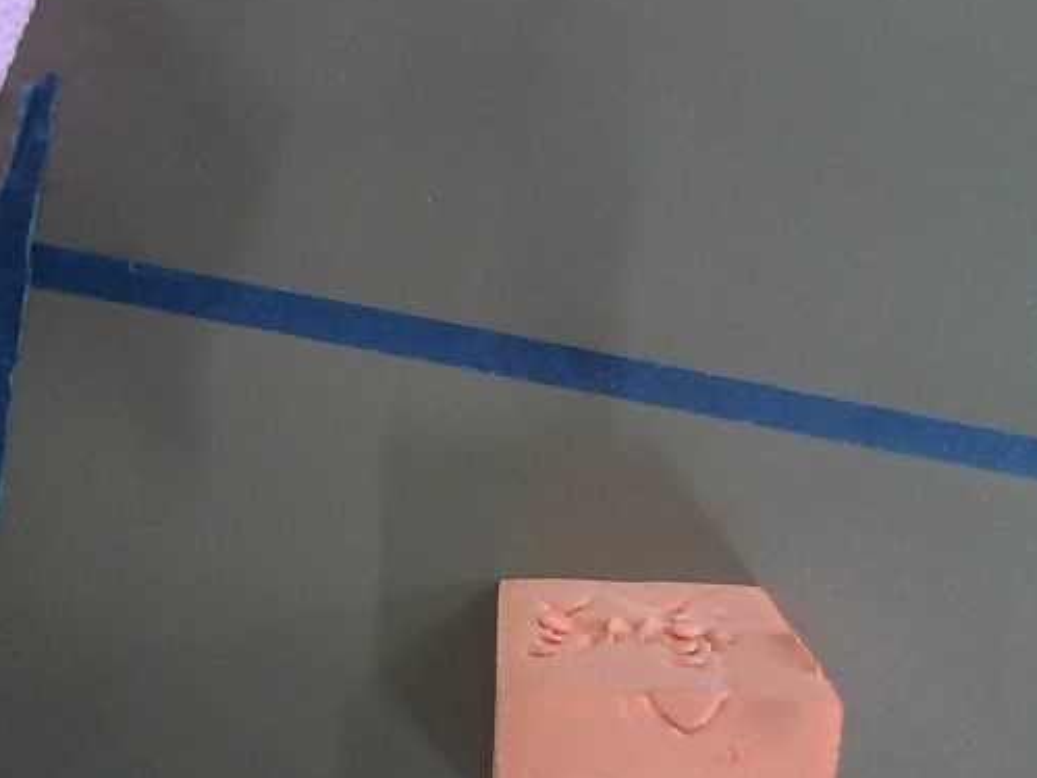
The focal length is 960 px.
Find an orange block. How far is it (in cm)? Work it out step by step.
Position in the image: (670, 720)
Edges: (498, 722), (840, 729)
Size in pixels = √((840 − 498)² + (729 − 722)²) = 342 px
True size ≈ 5.9 cm
Distance from the camera = focal length × true size / size in pixels = 960 × 5.9 / 342 = 16.6 cm
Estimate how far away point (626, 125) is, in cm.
21.2
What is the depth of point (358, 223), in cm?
21.1
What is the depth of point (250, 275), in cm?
21.1
